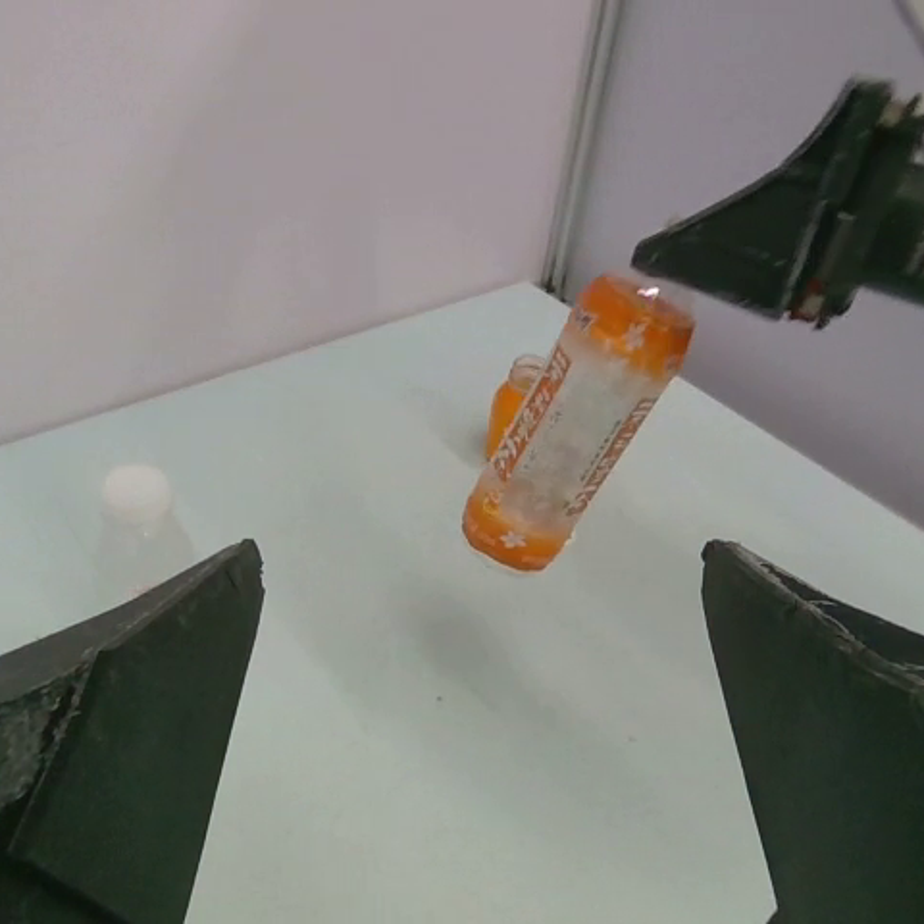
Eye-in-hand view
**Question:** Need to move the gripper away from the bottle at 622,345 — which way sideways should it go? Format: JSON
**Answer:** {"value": "left"}

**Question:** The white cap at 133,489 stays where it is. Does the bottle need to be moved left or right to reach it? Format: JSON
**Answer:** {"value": "left"}

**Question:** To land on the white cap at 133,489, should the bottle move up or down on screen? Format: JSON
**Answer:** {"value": "down"}

